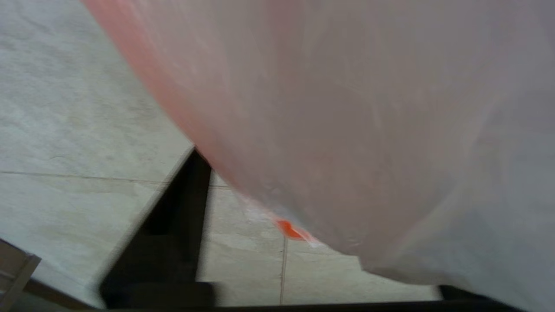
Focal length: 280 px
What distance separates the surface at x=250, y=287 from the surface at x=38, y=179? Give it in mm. 289
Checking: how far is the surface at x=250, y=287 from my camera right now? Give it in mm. 407
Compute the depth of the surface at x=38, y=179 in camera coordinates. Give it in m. 0.231
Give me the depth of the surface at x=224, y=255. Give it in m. 0.332
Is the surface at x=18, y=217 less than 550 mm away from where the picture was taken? yep
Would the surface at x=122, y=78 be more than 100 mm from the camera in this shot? yep
